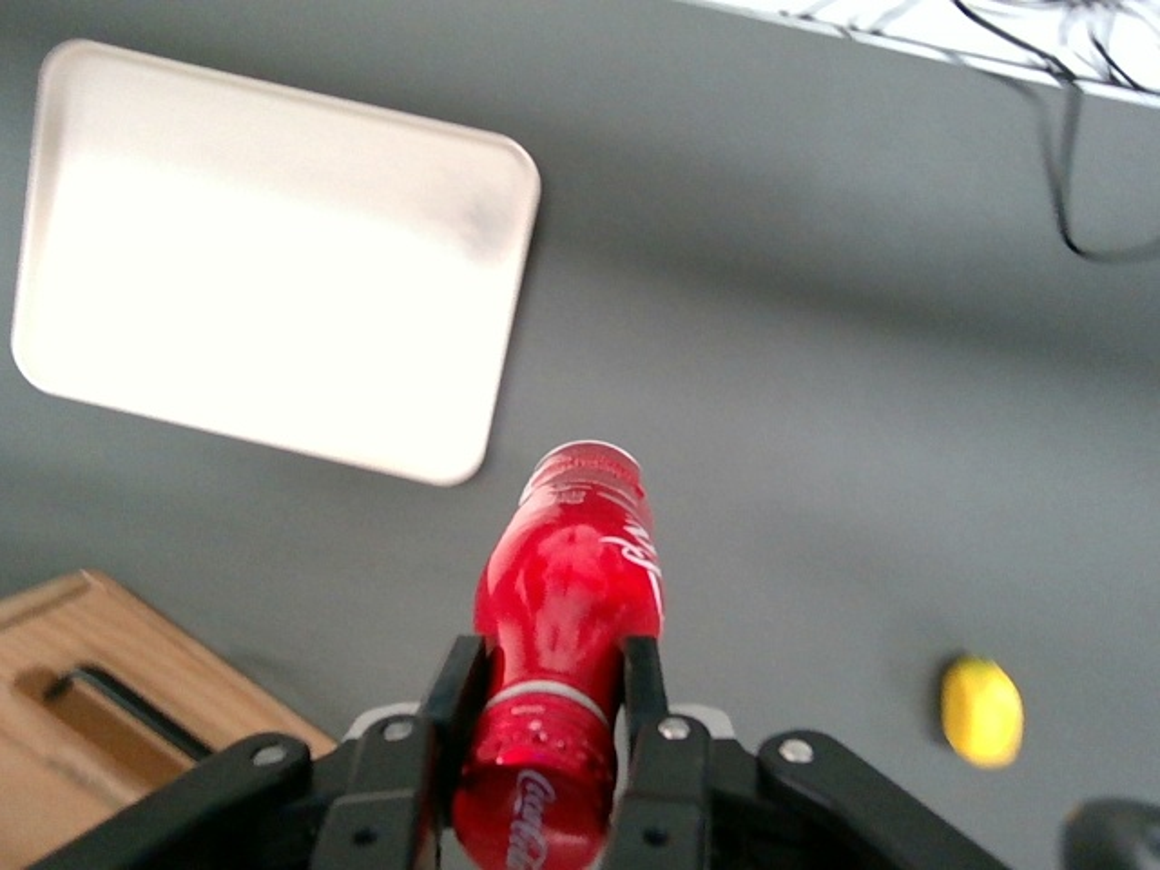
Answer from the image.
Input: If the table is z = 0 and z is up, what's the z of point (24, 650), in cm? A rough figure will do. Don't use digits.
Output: Nine centimetres
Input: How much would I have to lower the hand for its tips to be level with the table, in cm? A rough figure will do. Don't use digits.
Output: Forty-one centimetres
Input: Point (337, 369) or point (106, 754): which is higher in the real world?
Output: Point (106, 754)
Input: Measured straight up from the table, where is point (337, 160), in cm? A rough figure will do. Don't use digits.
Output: Zero centimetres
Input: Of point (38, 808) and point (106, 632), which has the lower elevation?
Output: Point (106, 632)
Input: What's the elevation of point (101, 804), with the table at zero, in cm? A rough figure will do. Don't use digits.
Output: Sixteen centimetres
